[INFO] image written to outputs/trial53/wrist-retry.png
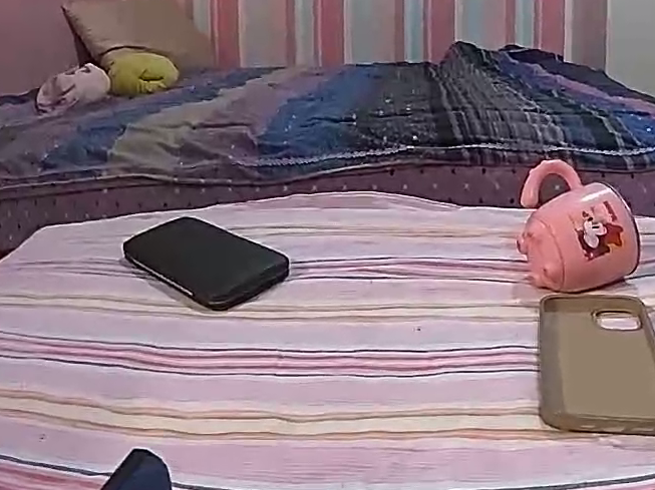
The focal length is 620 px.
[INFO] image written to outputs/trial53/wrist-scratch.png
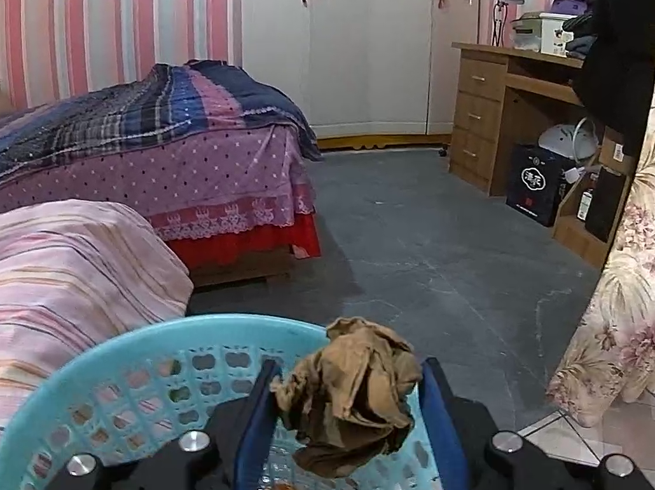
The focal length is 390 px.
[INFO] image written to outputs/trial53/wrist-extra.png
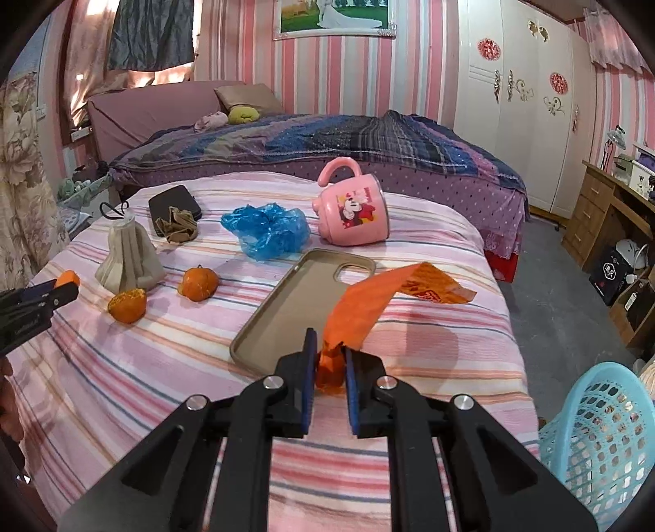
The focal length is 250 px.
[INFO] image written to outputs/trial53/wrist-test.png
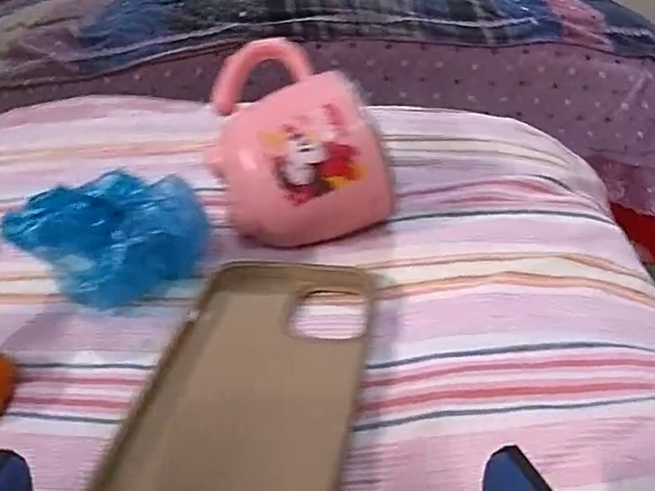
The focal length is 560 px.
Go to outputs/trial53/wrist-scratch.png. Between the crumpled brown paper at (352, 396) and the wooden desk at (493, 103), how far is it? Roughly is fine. approximately 74 inches
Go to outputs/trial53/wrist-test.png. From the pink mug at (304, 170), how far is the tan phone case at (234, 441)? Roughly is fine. approximately 5 inches
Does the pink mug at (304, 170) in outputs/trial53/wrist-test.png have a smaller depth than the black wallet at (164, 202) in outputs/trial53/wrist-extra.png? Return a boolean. true
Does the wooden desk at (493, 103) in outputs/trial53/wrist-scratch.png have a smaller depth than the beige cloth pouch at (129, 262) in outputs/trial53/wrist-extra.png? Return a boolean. false
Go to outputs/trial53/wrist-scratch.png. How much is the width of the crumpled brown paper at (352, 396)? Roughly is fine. approximately 2 inches
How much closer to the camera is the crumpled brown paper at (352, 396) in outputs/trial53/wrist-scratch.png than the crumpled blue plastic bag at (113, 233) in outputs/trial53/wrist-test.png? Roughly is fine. 5 inches
